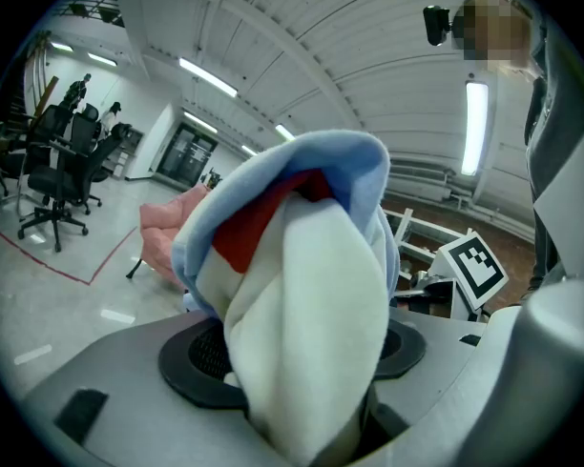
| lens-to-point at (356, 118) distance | 1.77 m |
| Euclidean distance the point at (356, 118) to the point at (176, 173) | 5.51 m |
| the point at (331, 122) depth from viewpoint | 2.17 m |
